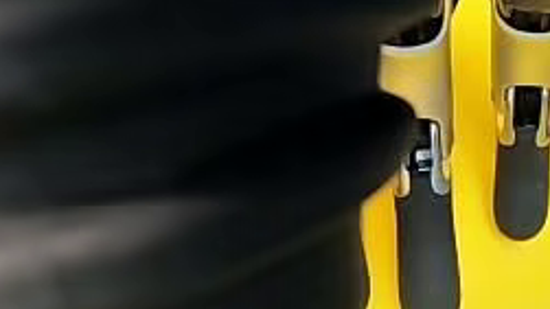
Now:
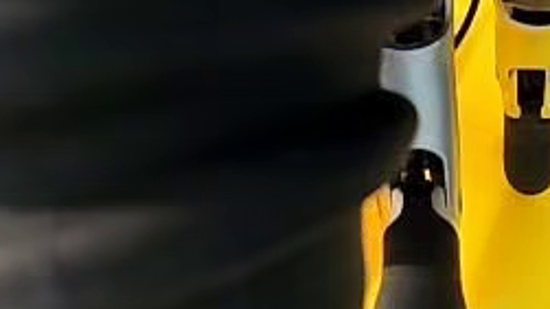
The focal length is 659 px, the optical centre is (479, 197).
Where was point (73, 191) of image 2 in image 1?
on the gripper
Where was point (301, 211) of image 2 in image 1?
on the gripper
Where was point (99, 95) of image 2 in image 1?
on the gripper
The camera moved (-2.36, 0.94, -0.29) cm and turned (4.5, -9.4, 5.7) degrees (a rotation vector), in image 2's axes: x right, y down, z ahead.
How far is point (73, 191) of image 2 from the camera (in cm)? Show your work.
Same point in image 1: it moves with the camera, so can't triangulate
Depth by eye ≈ 4.5 cm
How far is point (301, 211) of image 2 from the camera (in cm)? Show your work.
Same point in image 1: it moves with the camera, so can't triangulate
Depth by eye ≈ 5.1 cm
